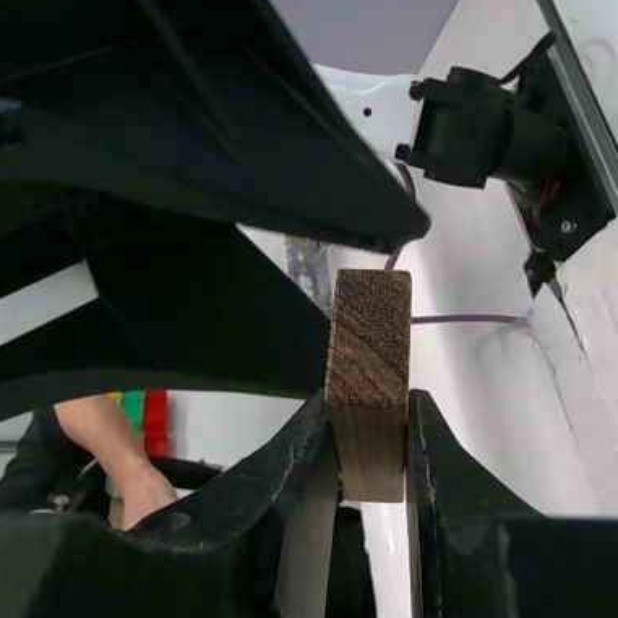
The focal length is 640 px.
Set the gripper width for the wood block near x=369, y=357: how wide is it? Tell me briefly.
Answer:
Something like 1.4cm.
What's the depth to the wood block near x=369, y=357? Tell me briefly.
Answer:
The depth is 11.5cm.
